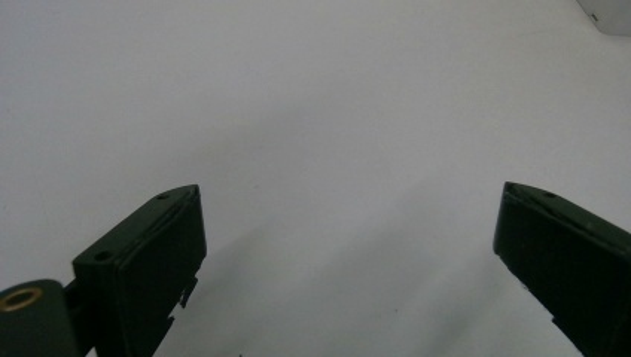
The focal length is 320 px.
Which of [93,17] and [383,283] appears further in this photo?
[93,17]

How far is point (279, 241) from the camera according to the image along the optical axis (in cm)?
12.4

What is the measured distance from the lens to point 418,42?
196 millimetres

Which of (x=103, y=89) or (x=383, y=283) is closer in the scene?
(x=383, y=283)

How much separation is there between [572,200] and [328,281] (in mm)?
114

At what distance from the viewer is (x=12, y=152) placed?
140 millimetres

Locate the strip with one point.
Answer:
(610, 14)

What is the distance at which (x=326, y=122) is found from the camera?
158mm

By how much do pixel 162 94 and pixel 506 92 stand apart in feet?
0.60

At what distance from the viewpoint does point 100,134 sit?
0.15 meters

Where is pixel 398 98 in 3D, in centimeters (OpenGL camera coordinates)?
(4.3, 4.2, -16.9)

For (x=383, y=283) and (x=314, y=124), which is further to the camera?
(x=314, y=124)

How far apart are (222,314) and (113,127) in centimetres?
10.3

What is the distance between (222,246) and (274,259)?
21 mm

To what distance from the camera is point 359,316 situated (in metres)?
0.11

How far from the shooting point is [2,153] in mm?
139

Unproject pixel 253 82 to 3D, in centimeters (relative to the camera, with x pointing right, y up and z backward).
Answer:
(-3.3, 5.1, -17.1)

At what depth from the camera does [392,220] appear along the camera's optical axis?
131 mm
